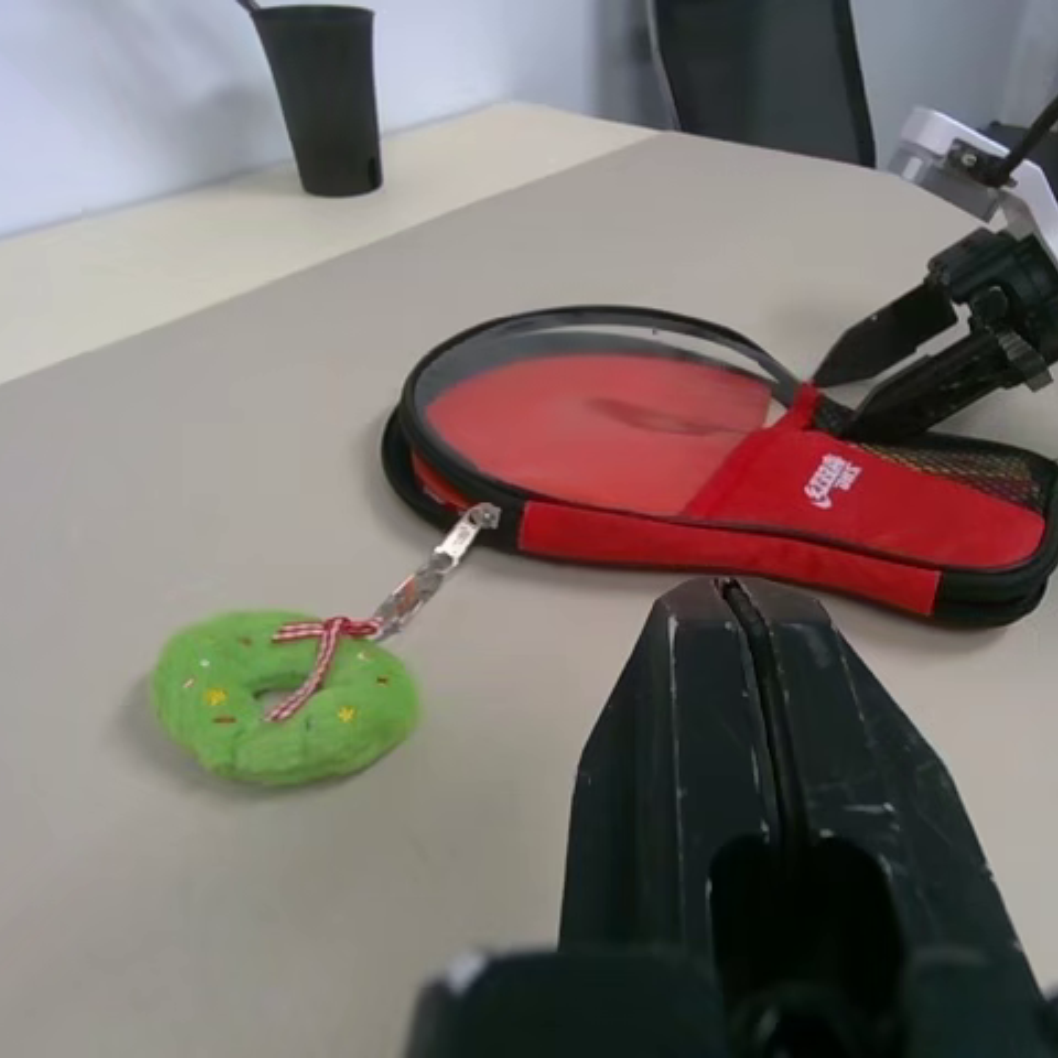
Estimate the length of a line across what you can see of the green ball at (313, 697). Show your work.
Physical span ≈ 7.2 cm
Opposite edges: (153, 697), (415, 697)
Span in pixels = 415 - 153 = 262 px
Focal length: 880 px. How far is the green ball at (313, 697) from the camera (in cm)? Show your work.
Distance from the camera = focal length * physical span / span in pixels = 880 * 7.2 / 262 = 24.2 cm
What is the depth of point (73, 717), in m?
0.250
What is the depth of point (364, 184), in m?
0.685
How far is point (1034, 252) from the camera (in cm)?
33.5
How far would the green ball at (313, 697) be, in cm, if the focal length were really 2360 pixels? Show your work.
Distance from the camera = focal length * physical span / span in pixels = 2360 * 7.2 / 262 = 64.9 cm
